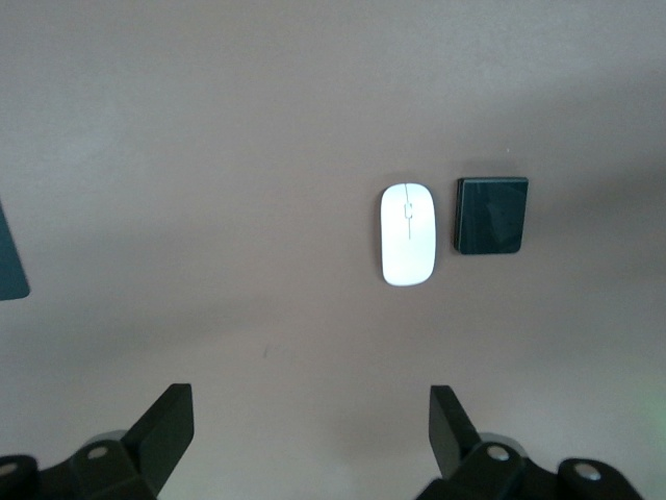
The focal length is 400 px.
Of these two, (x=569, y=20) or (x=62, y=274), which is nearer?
(x=569, y=20)

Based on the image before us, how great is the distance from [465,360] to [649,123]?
0.33 metres

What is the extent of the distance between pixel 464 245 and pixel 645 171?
0.22 meters

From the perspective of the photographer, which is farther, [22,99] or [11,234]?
[11,234]

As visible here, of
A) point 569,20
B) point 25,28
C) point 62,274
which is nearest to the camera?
point 25,28

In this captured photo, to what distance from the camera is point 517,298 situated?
476 millimetres

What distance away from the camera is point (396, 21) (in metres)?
0.39

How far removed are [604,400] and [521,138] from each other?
365 mm

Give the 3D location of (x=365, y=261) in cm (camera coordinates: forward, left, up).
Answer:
(45.2, -3.3, -0.8)

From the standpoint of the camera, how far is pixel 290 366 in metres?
0.48

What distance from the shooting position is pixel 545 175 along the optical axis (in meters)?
0.44

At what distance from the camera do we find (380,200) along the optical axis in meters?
0.43

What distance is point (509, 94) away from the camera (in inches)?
16.22

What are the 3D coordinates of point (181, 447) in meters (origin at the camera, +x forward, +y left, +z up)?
(0.140, 0.054, -0.067)

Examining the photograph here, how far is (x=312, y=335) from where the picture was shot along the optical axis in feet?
1.55

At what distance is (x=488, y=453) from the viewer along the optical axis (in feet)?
0.35

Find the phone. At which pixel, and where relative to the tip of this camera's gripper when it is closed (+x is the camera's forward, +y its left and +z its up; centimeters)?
(491, 215), offset (26.8, -17.7, 10.5)

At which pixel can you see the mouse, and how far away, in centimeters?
[406, 233], 41.9 centimeters

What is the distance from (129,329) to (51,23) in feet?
1.02
